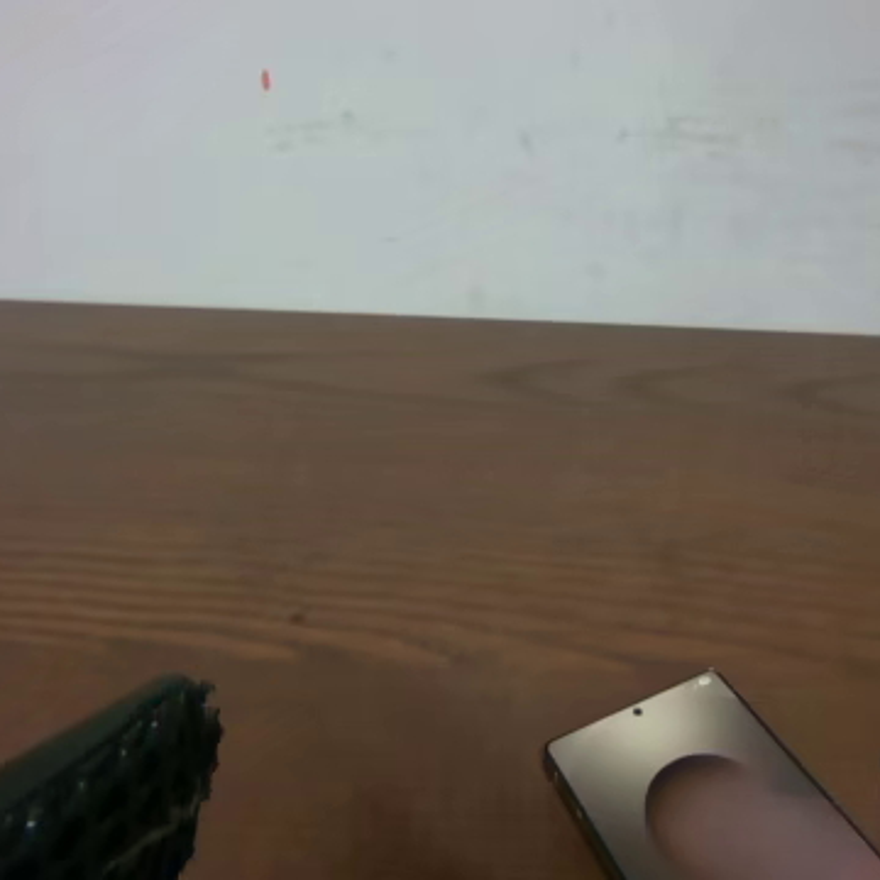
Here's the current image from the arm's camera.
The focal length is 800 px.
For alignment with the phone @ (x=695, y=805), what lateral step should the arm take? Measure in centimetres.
4.6 centimetres right, roughly.
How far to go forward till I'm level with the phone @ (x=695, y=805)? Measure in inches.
4.5 inches or so.
